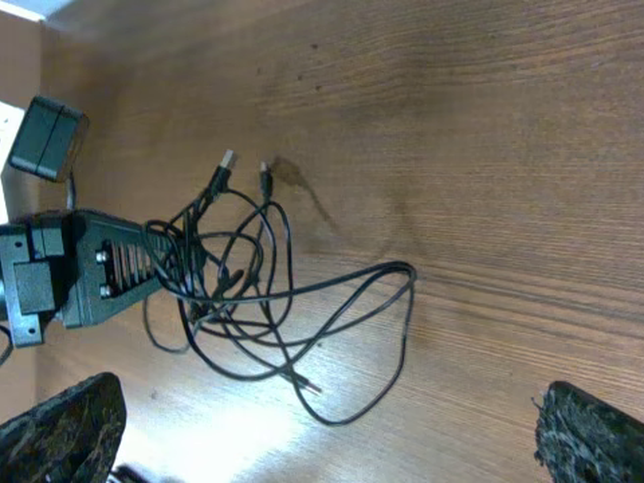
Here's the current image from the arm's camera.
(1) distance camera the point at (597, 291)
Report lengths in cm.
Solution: about 26.2 cm
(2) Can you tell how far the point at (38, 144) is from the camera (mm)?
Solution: about 243 mm
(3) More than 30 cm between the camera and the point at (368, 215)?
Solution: yes
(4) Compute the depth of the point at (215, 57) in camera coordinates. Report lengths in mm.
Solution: about 507 mm
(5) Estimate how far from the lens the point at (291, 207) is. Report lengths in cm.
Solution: about 42.9 cm
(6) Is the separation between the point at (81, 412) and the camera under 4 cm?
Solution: no
